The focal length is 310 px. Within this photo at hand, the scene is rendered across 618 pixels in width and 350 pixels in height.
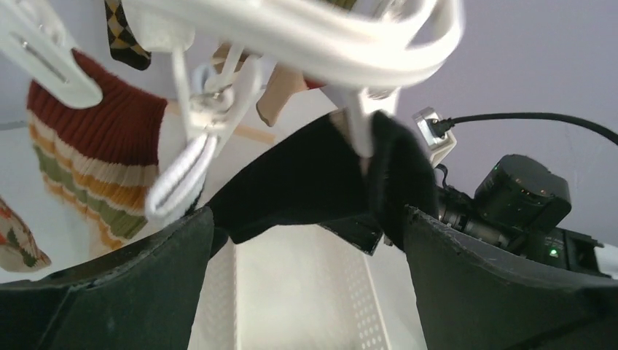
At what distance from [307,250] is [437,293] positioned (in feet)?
1.594

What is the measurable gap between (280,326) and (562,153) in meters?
0.606

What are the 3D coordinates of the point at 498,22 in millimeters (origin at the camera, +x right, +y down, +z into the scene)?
(364, -297, 601)

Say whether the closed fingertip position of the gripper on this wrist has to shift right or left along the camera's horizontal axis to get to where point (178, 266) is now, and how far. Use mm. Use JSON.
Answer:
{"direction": "left", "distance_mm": 44}

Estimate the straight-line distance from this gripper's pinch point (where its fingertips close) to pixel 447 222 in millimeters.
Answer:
231

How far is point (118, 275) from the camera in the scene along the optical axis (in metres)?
0.075

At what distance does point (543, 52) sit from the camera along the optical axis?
0.565 metres

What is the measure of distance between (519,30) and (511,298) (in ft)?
2.256

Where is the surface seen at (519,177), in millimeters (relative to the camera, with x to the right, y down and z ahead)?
(191, 1, 283)

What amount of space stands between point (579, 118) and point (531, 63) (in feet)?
0.427

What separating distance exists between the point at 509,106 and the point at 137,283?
2.399 ft

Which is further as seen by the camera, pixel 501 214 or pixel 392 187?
pixel 501 214

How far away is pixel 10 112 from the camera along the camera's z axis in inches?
21.01

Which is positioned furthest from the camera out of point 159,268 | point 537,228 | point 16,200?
point 16,200

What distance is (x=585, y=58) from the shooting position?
0.527 m

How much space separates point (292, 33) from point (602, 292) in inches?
3.66

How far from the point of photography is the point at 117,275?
0.244ft

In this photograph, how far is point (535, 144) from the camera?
2.033 feet

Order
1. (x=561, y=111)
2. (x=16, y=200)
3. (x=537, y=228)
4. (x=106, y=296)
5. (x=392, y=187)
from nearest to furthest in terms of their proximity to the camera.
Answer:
(x=106, y=296) < (x=392, y=187) < (x=537, y=228) < (x=16, y=200) < (x=561, y=111)

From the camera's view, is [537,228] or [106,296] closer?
[106,296]

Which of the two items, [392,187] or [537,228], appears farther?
[537,228]

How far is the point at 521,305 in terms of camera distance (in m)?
0.064

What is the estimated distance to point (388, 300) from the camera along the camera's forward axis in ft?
1.885

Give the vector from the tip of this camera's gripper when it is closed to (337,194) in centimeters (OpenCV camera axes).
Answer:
(1.5, -0.9, 0.7)

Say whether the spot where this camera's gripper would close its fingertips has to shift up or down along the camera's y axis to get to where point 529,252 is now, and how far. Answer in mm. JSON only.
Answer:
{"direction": "down", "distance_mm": 56}

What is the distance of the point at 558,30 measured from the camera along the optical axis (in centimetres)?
54.0

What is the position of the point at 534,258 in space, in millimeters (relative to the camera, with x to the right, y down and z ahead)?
(213, 78, 294)
